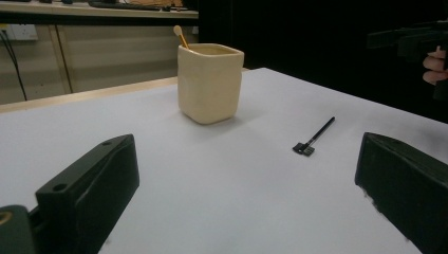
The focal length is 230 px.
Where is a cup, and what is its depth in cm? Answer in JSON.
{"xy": [209, 80], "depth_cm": 32.4}
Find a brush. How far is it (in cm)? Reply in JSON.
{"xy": [316, 137], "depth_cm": 36.2}
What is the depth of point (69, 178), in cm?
6.4
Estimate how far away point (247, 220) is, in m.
0.214
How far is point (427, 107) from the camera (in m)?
0.751
